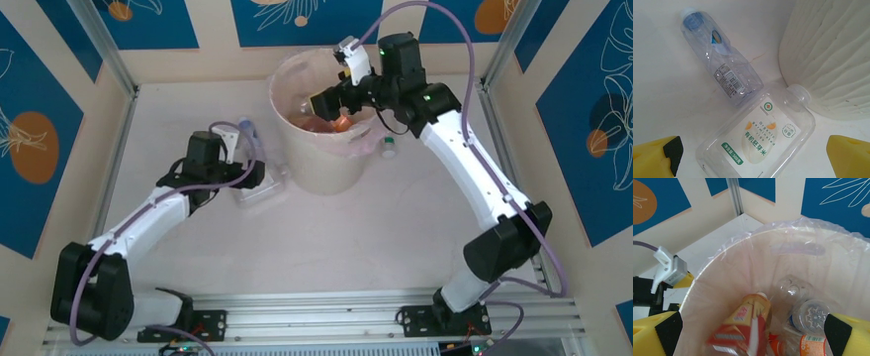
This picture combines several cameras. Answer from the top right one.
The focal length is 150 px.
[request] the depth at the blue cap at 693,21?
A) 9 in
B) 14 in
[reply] A) 9 in
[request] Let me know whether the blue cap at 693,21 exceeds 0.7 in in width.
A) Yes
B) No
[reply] A) Yes
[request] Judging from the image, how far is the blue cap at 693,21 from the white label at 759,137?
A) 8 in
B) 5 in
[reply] A) 8 in
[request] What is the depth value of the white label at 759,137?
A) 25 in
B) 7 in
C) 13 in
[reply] B) 7 in
